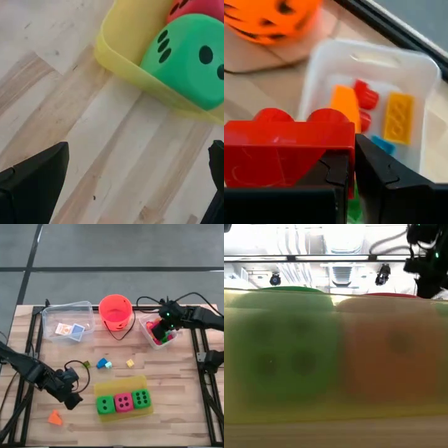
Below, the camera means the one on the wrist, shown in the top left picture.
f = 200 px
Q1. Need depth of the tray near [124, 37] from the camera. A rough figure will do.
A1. 10 in

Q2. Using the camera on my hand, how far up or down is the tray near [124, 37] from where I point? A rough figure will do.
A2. 2 in up

